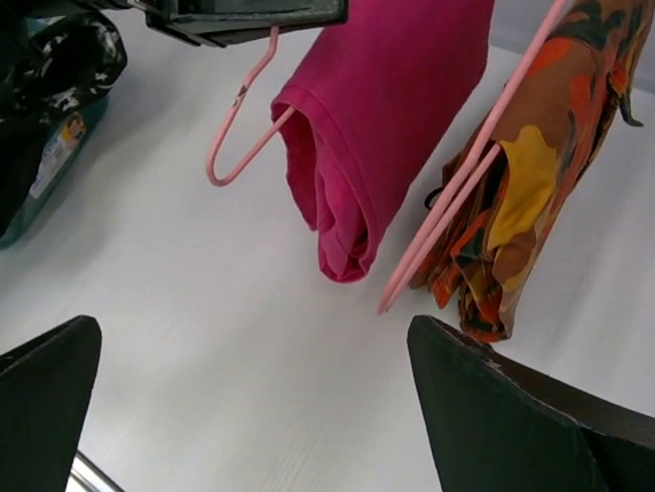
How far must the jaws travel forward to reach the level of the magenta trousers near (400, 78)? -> Around 23.4 cm forward.
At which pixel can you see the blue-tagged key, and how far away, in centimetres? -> I can't see the blue-tagged key here.
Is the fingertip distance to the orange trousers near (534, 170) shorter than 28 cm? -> yes
